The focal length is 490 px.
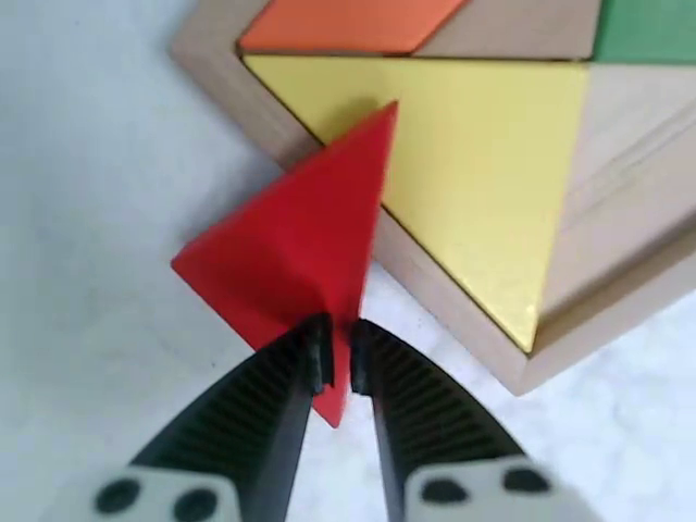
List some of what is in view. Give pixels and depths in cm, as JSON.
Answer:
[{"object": "wooden tray", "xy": [208, 49], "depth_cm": 10.7}, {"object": "red triangle", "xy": [288, 256], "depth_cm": 12.6}]

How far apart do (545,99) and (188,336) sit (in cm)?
11.2

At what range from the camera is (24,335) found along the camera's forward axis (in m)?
0.14

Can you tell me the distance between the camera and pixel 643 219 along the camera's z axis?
0.395ft

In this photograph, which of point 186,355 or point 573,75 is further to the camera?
point 186,355

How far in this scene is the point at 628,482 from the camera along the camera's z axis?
16.1 cm

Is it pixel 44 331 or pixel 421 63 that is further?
pixel 44 331

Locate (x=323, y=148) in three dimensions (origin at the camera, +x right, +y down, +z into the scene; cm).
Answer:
(-0.8, -2.6, 11.4)

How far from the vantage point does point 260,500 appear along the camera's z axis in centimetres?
8.0

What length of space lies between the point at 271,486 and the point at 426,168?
7.5 centimetres

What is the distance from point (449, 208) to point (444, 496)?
67 mm

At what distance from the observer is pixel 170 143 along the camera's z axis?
0.12 meters

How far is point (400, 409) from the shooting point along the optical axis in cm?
9.6

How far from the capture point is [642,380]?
143 mm

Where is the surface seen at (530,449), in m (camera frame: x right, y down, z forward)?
(0.054, 0.060, 0.157)

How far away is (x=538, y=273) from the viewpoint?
0.12 m

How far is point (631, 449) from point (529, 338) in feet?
0.19

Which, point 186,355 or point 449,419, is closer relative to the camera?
point 449,419
